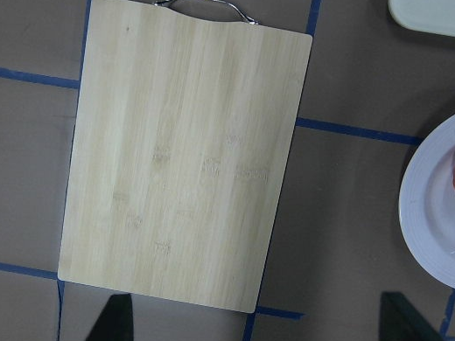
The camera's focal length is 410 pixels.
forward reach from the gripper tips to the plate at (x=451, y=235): 12 inches
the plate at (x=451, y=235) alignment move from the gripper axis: Right 10 inches and down 3 inches
